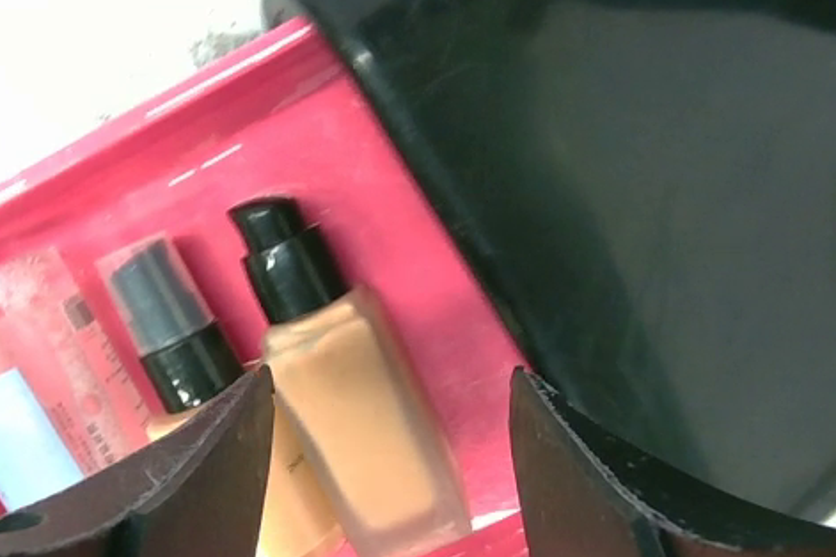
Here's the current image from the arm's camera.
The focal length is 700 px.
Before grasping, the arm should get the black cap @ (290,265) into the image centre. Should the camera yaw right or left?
left
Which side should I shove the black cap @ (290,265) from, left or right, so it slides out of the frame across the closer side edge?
right
